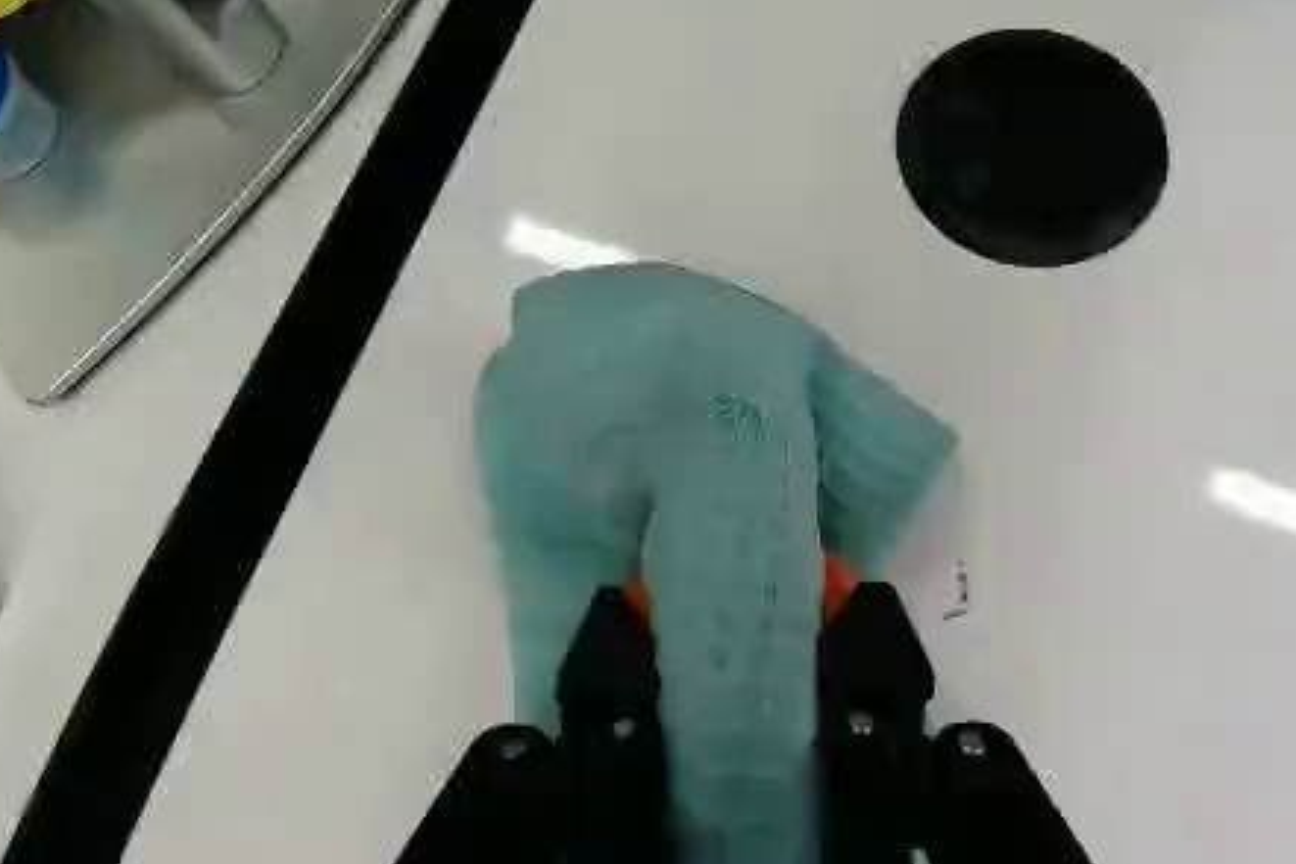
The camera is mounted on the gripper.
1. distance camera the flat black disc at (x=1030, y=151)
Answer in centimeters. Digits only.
23.3
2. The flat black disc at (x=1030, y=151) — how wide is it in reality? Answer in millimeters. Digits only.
90
